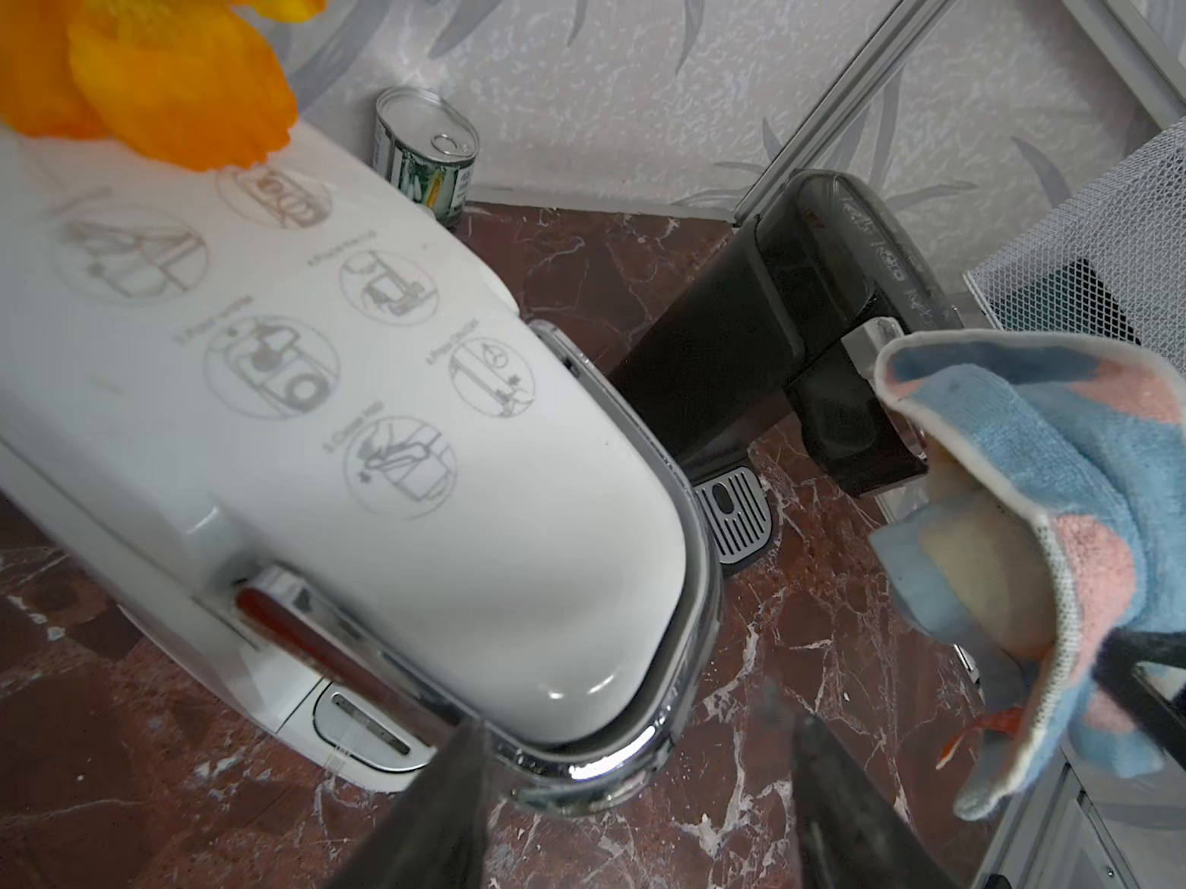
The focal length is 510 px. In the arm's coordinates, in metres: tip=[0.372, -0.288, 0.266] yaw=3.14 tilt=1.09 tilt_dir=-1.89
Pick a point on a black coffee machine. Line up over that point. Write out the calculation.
Black coffee machine: pixel (768, 340)
Going straight down, the gripper lands at: (578, 749)
Offset right in the image ≈ 0.140 m
Offset up in the image ≈ 0.216 m
Image right, in the arm's axes = (cos(yaw), sin(yaw)) = (cos(3.14), sin(3.14)) = (-1.000, 0.002)
Image up, in the arm's axes = (-sin(yaw), cos(yaw)) = (-0.002, -1.000)
Move = offset right × image right + offset up × image up = 0.140 × (-1.000, 0.002) + 0.216 × (-0.002, -1.000) = (-0.140, -0.216) m
New position = tip + move = (0.372, -0.288) + (-0.140, -0.216) = (0.232, -0.504) m
Length of the move = √((-0.140)² + (-0.216)²) = 0.257 m
Lined up already (within 0.02 m)? 0.257 ≥ 0.02, so no
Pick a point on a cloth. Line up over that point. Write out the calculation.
Cloth: pixel (1127, 498)
Going straight down, the gripper lands at: (578, 749)
Offset right in the image ≈ 0.137 m
Offset up in the image ≈ 0.059 m
Image right, in the arm's axes = (cos(yaw), sin(yaw)) = (cos(3.14), sin(3.14)) = (-1.000, 0.002)
Image up, in the arm's axes = (-sin(yaw), cos(yaw)) = (-0.002, -1.000)
Move = offset right × image right + offset up × image up = 0.137 × (-1.000, 0.002) + 0.059 × (-0.002, -1.000) = (-0.137, -0.059) m
New position = tip + move = (0.372, -0.288) + (-0.137, -0.059) = (0.235, -0.347) m
Length of the move = √((-0.137)² + (-0.059)²) = 0.149 m
Lined up already (within 0.02 m)? 0.149 ≥ 0.02, so no
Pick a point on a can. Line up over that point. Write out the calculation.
Can: pixel (424, 156)
Going straight down, the gripper lands at: (578, 749)
Offset right in the image ≈ -0.080 m
Offset up in the image ≈ 0.372 m
Image right, in the arm's axes = (cos(yaw), sin(yaw)) = (cos(3.14), sin(3.14)) = (-1.000, 0.002)
Image up, in the arm's axes = (-sin(yaw), cos(yaw)) = (-0.002, -1.000)
Move = offset right × image right + offset up × image up = -0.080 × (-1.000, 0.002) + 0.372 × (-0.002, -1.000) = (0.079, -0.372) m
New position = tip + move = (0.372, -0.288) + (0.079, -0.372) = (0.451, -0.660) m
Length of the move = √(0.079² + (-0.372)²) = 0.380 m
Lined up already (within 0.02 m)? 0.380 ≥ 0.02, so no
